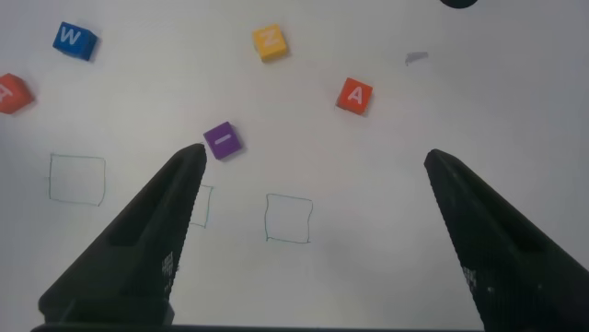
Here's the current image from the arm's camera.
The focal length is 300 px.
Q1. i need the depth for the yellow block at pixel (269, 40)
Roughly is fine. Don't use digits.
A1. Thirty-two centimetres.

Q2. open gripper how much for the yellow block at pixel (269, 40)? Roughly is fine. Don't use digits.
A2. Three centimetres.

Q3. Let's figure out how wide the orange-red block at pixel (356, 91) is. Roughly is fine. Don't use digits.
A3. Three centimetres.

